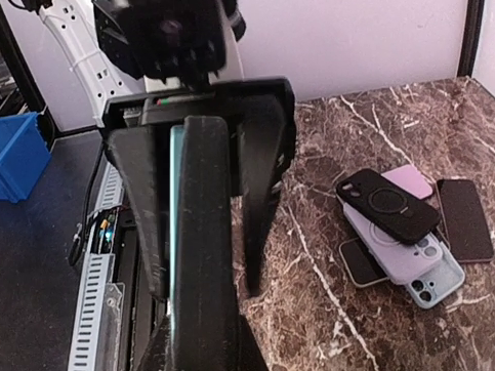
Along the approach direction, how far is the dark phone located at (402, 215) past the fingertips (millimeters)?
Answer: 259 millimeters
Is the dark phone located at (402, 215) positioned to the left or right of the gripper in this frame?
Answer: right
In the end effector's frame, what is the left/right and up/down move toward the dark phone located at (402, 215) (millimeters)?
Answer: right 255 millimeters, then down 154 millimeters
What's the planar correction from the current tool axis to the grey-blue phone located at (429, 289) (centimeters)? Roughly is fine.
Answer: right 27 centimeters, then down 20 centimeters
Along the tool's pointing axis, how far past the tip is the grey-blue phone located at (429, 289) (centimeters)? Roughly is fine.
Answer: 17 centimeters
